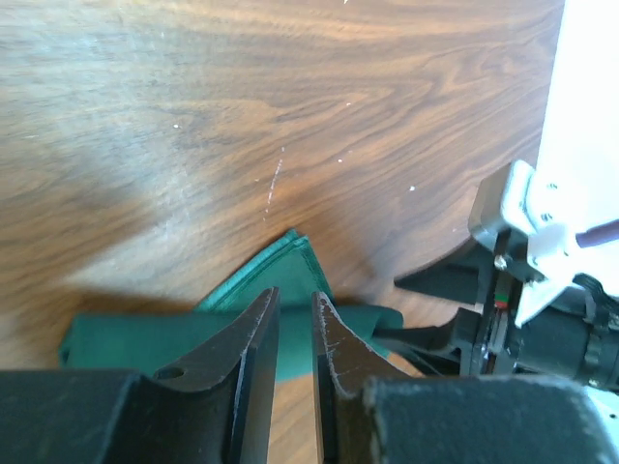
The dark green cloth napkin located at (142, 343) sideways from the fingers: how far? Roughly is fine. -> Left by 7 cm
